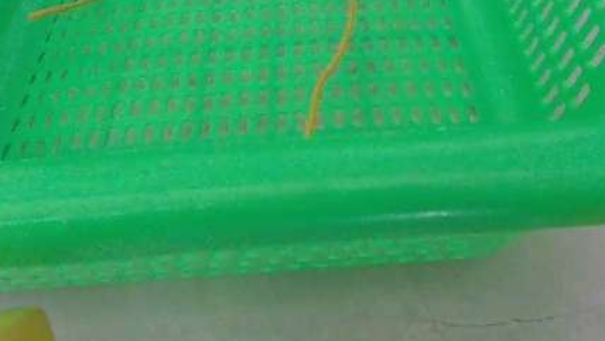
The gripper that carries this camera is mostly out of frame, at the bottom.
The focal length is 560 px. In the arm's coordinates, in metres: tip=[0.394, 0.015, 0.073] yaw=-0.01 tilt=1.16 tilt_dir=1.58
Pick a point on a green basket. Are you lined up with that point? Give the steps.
Green basket: pixel (301, 194)
Going straight down, the gripper lands at: (330, 334)
Error right in the image ~ -0.002 m
Error up in the image ~ 0.005 m
Image right, in the arm's axes = (cos(yaw), sin(yaw)) = (cos(-0.01), sin(-0.01)) = (1.000, -0.010)
Image up, in the arm's axes = (-sin(yaw), cos(yaw)) = (0.010, 1.000)
Move = error right * image right + error up * image up = -0.002 * (1.000, -0.010) + 0.005 * (0.010, 1.000) = (-0.002, 0.005) m
New position = tip + move = (0.394, 0.015) + (-0.002, 0.005) = (0.392, 0.020) m
Length of the move = sqrt((-0.002)**2 + 0.005**2) = 0.005 m
Lined up (within 0.02 m)? 0.005 < 0.02, so yes
